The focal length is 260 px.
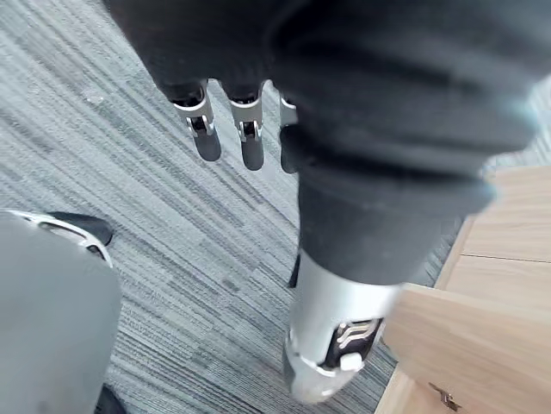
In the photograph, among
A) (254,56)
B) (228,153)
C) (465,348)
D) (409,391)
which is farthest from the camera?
(409,391)

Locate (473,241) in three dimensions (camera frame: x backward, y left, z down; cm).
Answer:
(-93.0, -67.4, 9.8)

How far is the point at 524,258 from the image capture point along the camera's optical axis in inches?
30.38

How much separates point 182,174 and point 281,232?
0.278 meters

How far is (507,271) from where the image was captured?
785 millimetres

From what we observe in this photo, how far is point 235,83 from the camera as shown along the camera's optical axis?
0.070 m

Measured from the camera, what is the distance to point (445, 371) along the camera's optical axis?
1.947 feet

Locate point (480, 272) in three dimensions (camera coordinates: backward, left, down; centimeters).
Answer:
(-84.3, -63.6, 18.6)

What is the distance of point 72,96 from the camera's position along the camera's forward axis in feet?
1.578

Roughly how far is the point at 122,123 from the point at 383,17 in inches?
23.83

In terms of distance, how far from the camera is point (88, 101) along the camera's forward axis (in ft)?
1.612

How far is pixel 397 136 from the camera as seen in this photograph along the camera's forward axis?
1.66 inches

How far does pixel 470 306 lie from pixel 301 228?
46.4 cm

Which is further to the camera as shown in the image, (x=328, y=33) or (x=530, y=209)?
(x=530, y=209)

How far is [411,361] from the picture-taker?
701 millimetres

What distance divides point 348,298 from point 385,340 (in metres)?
0.807

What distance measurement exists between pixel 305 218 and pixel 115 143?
579 mm

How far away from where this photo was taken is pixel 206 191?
0.592m

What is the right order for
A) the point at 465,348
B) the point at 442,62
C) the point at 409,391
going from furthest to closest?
the point at 409,391, the point at 465,348, the point at 442,62

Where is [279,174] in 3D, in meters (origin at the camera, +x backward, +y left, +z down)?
(-0.681, 0.011, -0.104)

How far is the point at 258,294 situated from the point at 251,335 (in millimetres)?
96

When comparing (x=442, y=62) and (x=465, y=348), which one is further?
(x=465, y=348)

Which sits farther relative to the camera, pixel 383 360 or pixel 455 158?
pixel 383 360
